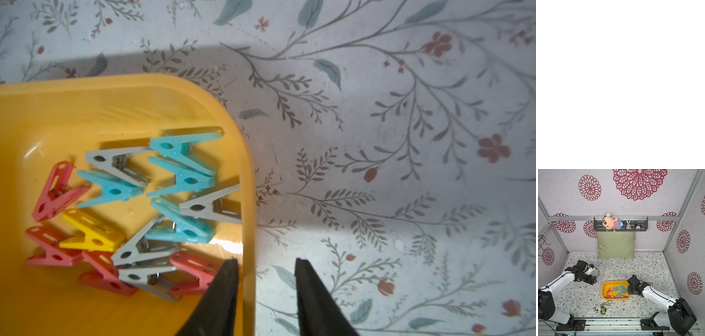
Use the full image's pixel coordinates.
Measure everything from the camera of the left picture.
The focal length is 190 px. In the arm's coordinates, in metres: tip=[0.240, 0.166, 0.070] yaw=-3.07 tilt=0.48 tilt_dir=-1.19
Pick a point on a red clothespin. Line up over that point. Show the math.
Red clothespin: at (194, 268)
Where the gripper would land: (267, 272)
Error right in the image ~ -0.064 m
Error up in the image ~ -0.026 m (measured parallel to the ground, though from here the point appears above the landing spot)
Image right, in the arm's axes = (cos(yaw), sin(yaw)) = (cos(-3.07), sin(-3.07)) = (-0.997, -0.072)
Image up, in the arm's axes = (-sin(yaw), cos(yaw)) = (0.072, -0.997)
Move = error right * image right + error up * image up = -0.064 * (-0.997, -0.072) + (-0.026) * (0.072, -0.997) = (0.062, 0.031) m
New position = tip + move = (0.240, 0.166) + (0.062, 0.031) = (0.302, 0.197) m
Length of the move = sqrt(0.062**2 + 0.031**2) = 0.069 m
Lined up before the move (within 0.02 m)? 0.069 >= 0.02, so no
